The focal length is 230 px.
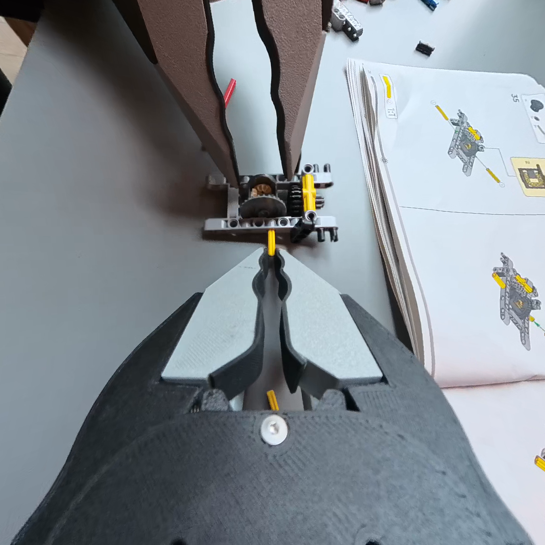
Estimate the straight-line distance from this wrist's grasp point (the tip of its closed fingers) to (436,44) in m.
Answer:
0.270

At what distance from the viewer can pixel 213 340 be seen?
2.96 inches

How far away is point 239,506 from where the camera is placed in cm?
4.0

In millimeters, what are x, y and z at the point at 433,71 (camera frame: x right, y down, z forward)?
(149, -185, 211)

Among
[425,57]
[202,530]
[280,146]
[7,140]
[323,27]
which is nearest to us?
[202,530]

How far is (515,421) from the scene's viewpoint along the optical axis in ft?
0.471

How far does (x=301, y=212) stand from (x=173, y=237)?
8.5cm

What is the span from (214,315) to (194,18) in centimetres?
11.6

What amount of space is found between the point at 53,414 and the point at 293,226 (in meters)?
0.166

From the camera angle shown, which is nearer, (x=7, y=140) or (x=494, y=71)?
(x=7, y=140)

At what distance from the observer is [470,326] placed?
0.144 meters

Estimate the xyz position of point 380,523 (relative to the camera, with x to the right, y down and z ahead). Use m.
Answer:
(0.018, 0.042, 0.038)

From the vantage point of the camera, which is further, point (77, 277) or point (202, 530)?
point (77, 277)

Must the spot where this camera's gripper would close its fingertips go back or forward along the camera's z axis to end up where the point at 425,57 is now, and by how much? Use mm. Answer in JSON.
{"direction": "forward", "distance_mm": 63}

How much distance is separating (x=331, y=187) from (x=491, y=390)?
0.171 m

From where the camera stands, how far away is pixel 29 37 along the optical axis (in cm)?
65.0

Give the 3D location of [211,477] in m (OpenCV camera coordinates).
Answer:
(-0.011, 0.038, 0.043)

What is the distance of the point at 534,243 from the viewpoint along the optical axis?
0.175 metres

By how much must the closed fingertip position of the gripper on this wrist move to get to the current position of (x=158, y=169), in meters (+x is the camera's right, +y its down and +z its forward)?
(-0.079, -0.057, 0.005)

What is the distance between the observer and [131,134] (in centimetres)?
16.1

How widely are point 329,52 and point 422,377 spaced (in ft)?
0.865

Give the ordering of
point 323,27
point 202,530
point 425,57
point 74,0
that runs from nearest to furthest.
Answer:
point 202,530 < point 323,27 < point 74,0 < point 425,57

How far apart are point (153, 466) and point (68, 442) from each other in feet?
0.395

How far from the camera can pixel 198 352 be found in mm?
71

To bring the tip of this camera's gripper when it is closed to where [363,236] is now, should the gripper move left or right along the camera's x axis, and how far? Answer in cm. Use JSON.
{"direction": "right", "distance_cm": 6.7}

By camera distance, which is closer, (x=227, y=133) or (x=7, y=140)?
(x=227, y=133)

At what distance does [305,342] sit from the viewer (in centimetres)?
7.5
